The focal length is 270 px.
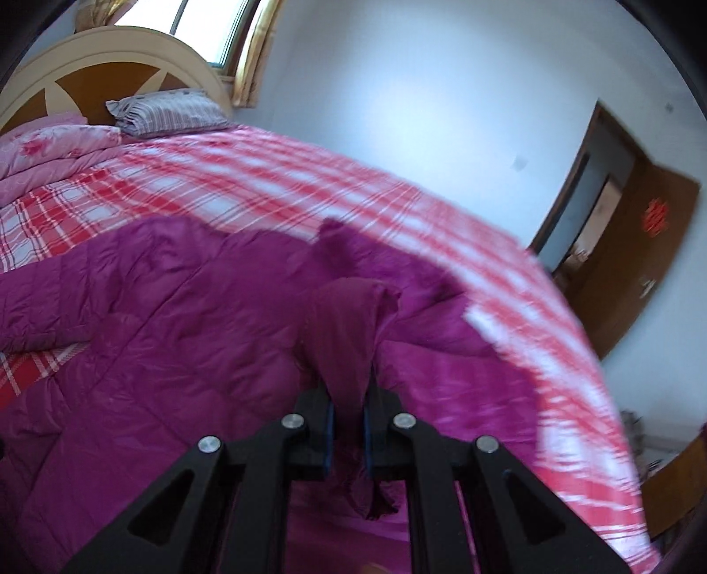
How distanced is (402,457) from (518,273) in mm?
751

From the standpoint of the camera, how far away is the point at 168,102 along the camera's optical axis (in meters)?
0.720

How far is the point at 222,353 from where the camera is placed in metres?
0.170

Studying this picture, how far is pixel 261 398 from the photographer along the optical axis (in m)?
0.156

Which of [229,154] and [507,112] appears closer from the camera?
[229,154]

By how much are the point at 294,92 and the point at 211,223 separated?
5.929 feet

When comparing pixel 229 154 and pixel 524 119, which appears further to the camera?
pixel 524 119

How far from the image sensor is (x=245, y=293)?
8.70 inches

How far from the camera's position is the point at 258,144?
0.871 m

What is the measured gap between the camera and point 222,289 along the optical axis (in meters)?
0.216

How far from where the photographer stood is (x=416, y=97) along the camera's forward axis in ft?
4.493

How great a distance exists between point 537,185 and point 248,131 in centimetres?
186.9

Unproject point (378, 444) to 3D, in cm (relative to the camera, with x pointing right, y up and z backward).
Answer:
(1.0, -4.2, -7.1)

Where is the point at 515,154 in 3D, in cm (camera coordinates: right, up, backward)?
(115.7, 99.2, -137.5)

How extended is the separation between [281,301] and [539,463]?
319 mm

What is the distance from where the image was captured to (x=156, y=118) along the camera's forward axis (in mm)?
651

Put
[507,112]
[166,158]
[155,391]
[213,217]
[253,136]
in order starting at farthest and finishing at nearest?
[507,112], [253,136], [166,158], [213,217], [155,391]

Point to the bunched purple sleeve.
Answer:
(348, 317)
